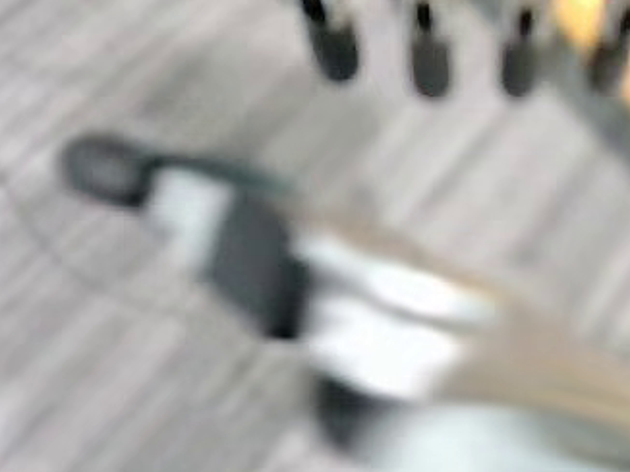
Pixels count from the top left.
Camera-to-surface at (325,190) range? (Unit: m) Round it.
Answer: 0.62 metres from the camera.
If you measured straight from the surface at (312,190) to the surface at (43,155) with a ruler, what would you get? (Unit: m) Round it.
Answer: roughly 0.24 metres
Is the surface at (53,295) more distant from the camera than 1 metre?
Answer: nope
